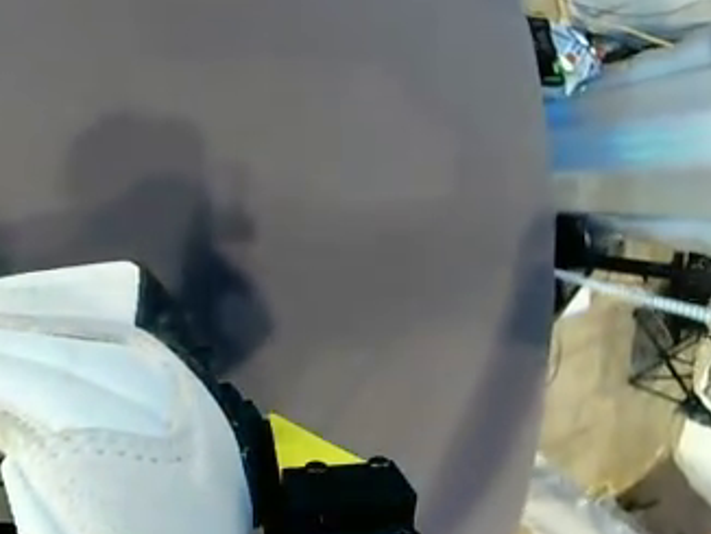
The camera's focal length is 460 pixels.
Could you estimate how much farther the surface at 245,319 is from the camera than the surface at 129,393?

309 mm

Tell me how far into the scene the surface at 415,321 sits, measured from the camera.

446 mm

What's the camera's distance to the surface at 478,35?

445 mm

